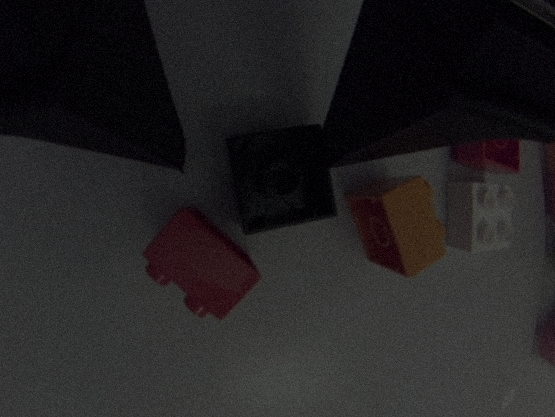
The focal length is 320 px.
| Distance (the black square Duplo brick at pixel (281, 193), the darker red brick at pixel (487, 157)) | 10 centimeters. |
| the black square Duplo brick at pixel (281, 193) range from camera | 10 centimeters. |
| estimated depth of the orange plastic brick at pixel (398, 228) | 10 centimeters. |
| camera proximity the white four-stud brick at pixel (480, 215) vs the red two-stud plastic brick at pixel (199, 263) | The red two-stud plastic brick. |
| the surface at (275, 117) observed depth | 12 centimeters. |
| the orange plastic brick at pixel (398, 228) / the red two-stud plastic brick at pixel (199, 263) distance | 6 centimeters. |
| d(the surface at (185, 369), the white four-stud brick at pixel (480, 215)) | 15 centimeters. |
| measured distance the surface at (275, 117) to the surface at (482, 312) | 16 centimeters. |
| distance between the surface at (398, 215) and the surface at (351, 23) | 9 centimeters. |
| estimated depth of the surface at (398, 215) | 10 centimeters. |
